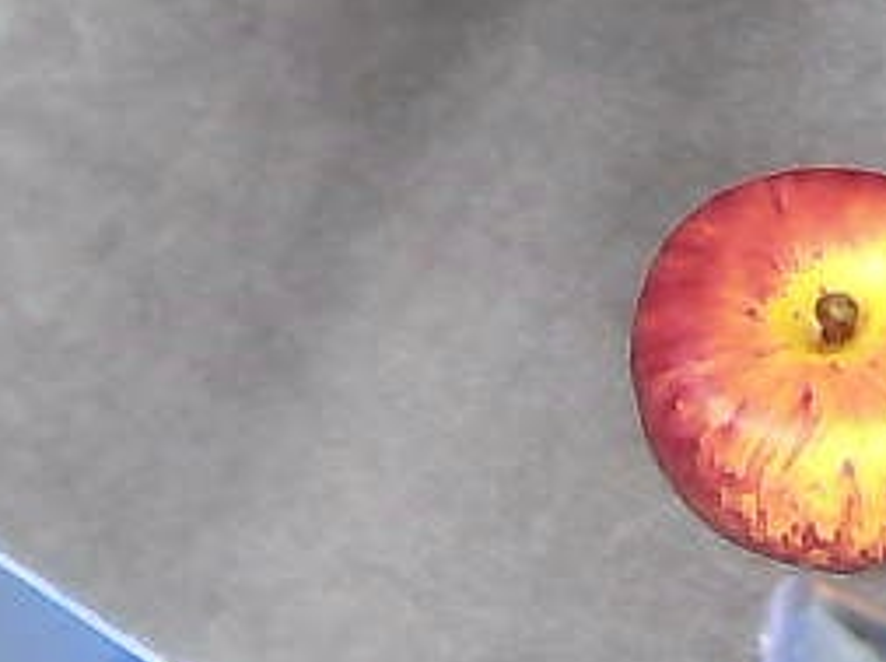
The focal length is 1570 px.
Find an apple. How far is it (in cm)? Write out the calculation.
Pixel: (828, 334)
Opposite edges: (831, 169), (831, 569)
Apparent span = 569 - 169 = 400 px
Real span ≈ 7.2 cm
Distance = focal length · real span / apparent span = 1570 · 7.2 / 400 = 28.3 cm
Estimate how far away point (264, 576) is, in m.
0.37
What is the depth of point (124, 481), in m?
0.39
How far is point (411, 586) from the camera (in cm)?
35.5
